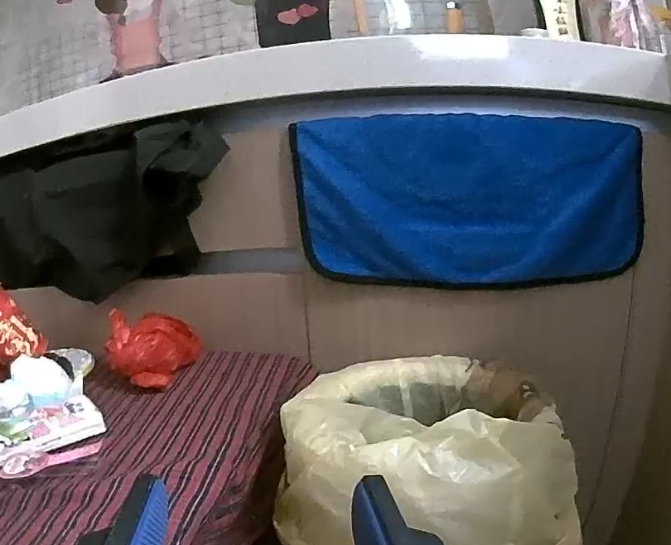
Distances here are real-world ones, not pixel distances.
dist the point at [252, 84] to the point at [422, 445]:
36.9 cm
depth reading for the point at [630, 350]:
50.2 cm
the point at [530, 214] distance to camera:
48.0 cm
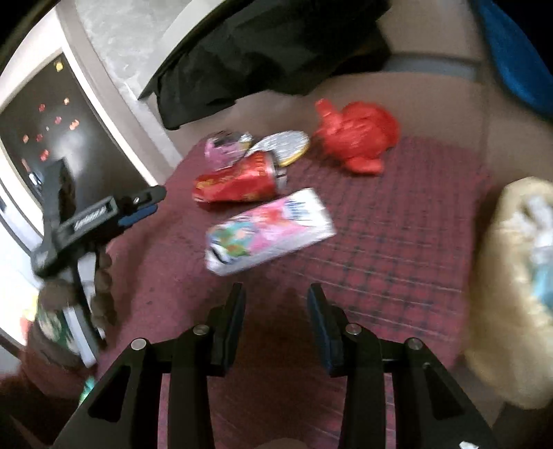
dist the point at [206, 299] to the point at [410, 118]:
32.6 cm
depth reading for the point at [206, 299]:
19.1 cm
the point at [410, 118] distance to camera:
20.7 cm
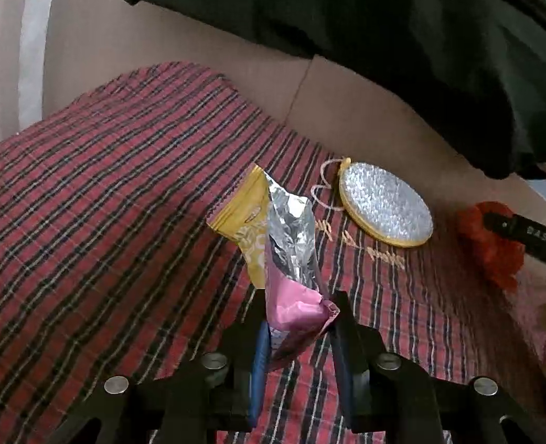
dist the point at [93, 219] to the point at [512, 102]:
34.4 cm
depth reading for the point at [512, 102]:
21.5 cm
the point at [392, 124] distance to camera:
32.8 cm
